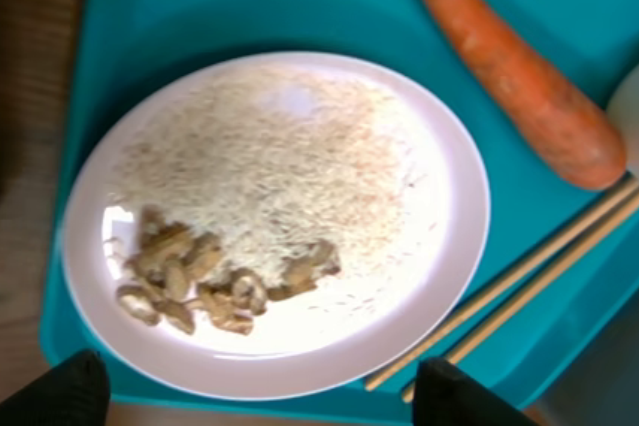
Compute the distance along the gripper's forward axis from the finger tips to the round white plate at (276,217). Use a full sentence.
The axial distance from the jaws to the round white plate at (276,217) is 0.112 m.
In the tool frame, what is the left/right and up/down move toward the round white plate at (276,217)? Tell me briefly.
It's 0.007 m right and 0.024 m down.
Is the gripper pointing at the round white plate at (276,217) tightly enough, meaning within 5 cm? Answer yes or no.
Yes.
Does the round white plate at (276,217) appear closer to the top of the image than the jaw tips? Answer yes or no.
Yes.
